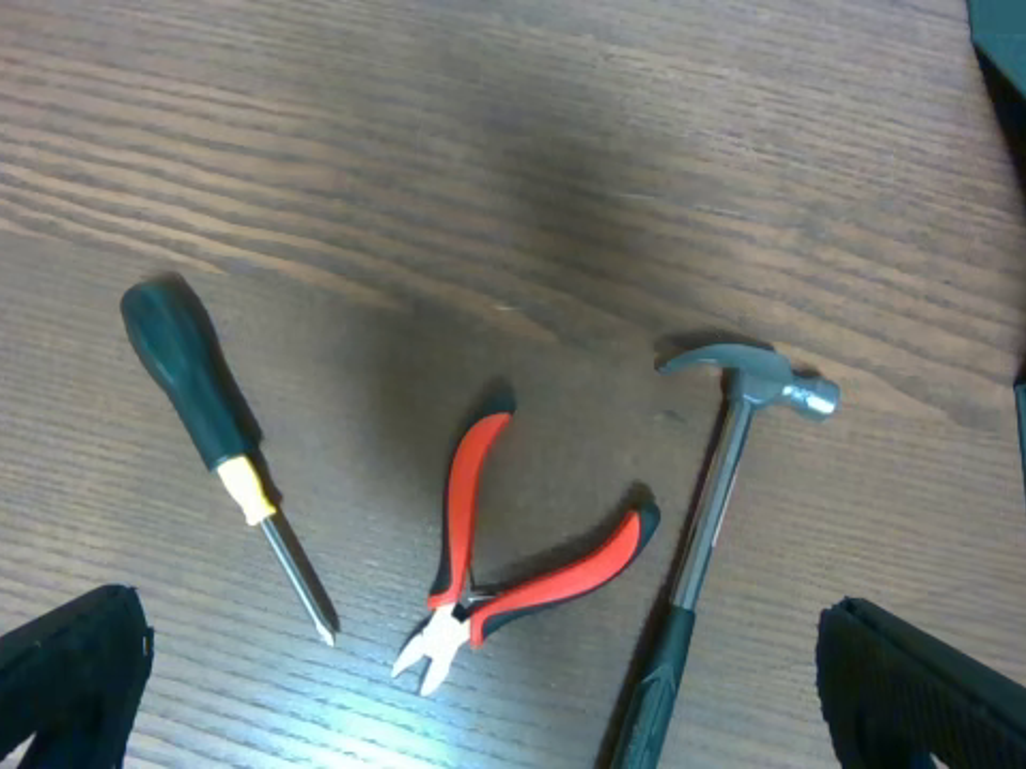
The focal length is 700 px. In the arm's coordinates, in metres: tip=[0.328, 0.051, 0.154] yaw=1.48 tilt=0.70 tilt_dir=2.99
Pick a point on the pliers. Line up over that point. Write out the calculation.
Pliers: pixel (467, 616)
Spot straight below the gripper: (460, 584)
Error right in the picture ≈ 0.002 m
Error up in the picture ≈ -0.011 m
Picture right, in the arm's axes = (cos(yaw), sin(yaw)) = (cos(1.48), sin(1.48)) = (0.091, 0.996)
Picture up, in the arm's axes = (-sin(yaw), cos(yaw)) = (-0.996, 0.091)
Move = error right × picture right + error up × picture up = 0.002 × (0.091, 0.996) + (-0.011) × (-0.996, 0.091) = (0.011, 0.001) m
Target = tip + move = (0.328, 0.051) + (0.011, 0.001) = (0.339, 0.052) m
Distance to move = √(0.011² + 0.001²) = 0.011 m
Already lined up (within 0.02 m)? 0.011 < 0.02, so yes
